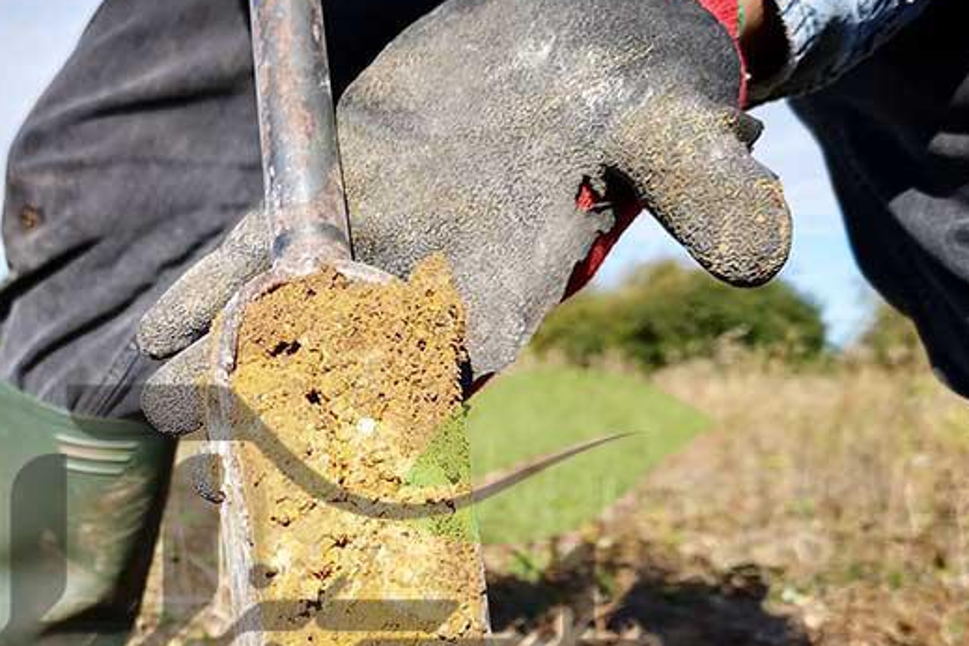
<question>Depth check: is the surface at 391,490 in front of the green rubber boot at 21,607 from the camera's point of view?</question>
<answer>yes</answer>
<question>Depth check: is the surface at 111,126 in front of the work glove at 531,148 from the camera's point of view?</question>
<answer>no</answer>
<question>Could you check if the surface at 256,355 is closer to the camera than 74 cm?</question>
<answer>yes</answer>
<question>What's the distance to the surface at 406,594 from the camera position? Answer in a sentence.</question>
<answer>The z-distance from the camera to the surface at 406,594 is 51 cm.</answer>
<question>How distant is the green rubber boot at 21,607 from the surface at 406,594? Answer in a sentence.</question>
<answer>The real-world distance between the surface at 406,594 and the green rubber boot at 21,607 is approximately 49 cm.</answer>
